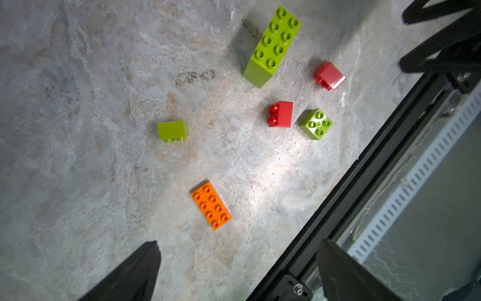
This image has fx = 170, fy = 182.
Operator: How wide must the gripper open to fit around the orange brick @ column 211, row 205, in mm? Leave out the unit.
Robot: 33
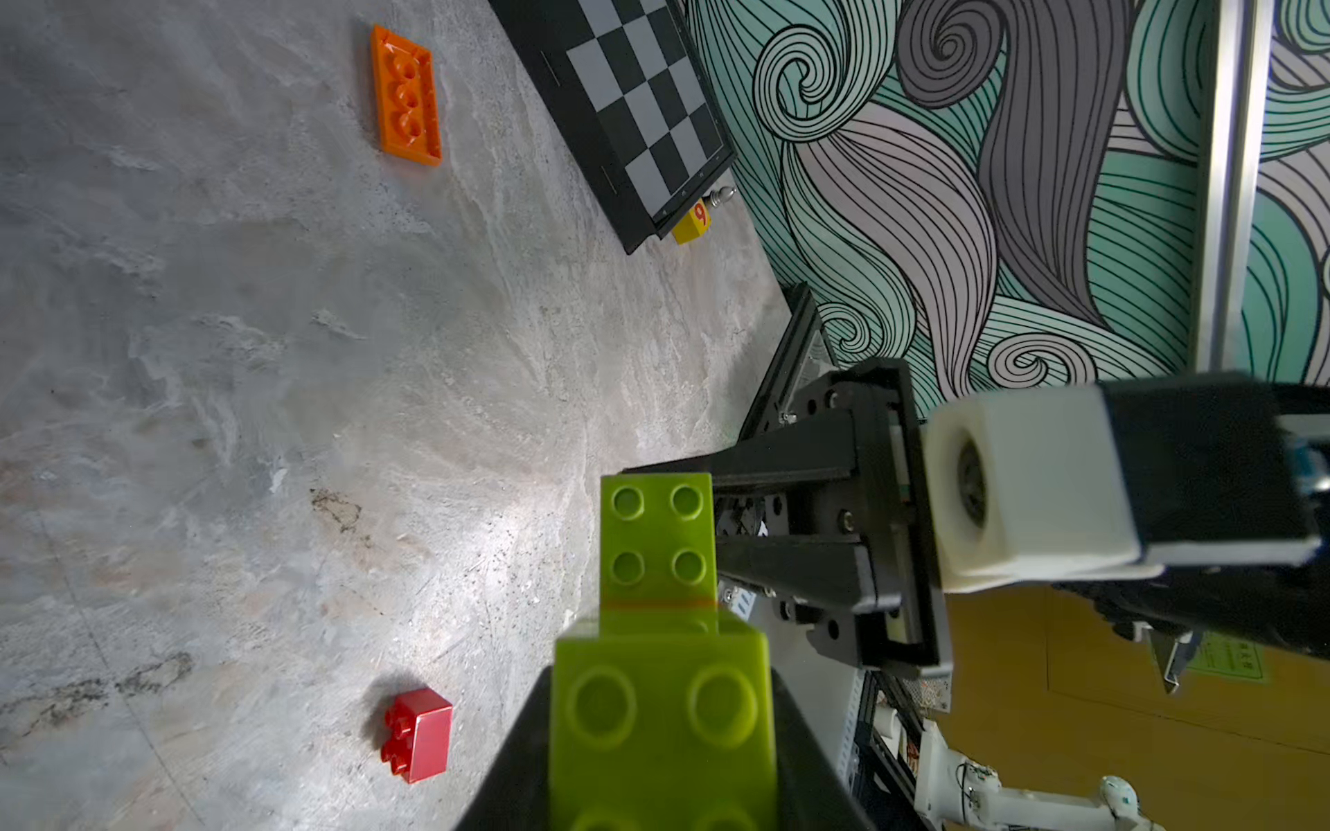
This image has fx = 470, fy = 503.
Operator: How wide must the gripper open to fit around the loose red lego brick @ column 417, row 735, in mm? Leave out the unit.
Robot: 30
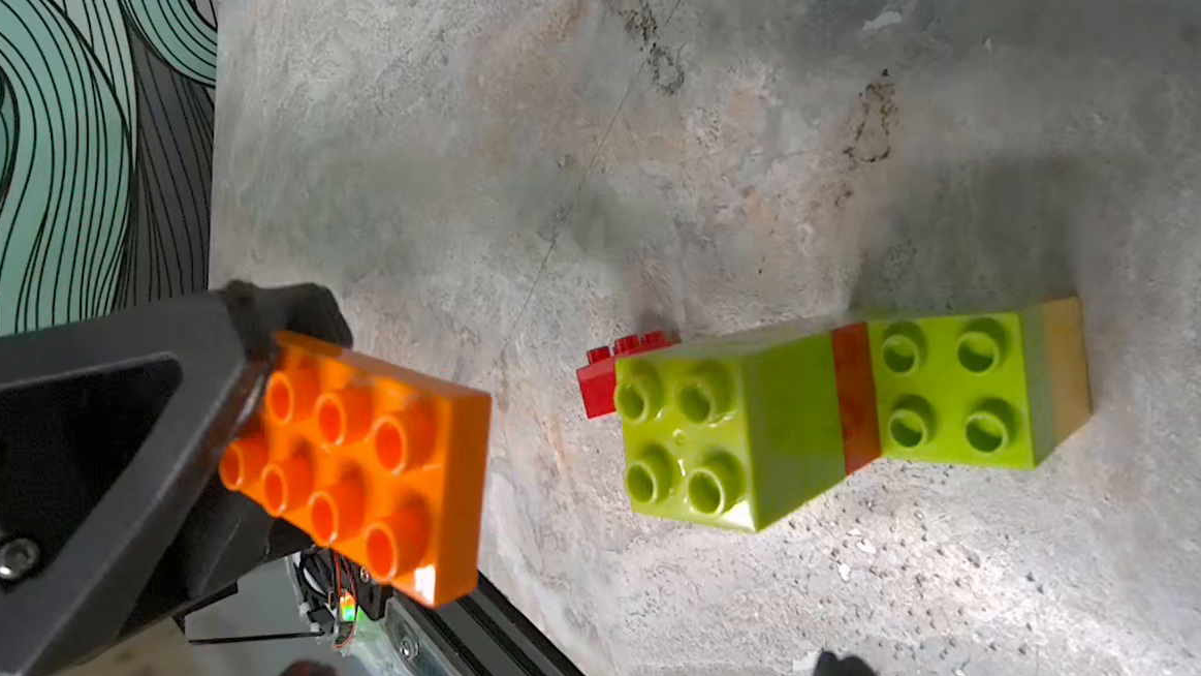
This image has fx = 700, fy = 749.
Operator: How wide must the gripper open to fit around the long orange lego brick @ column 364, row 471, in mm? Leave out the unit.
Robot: 32
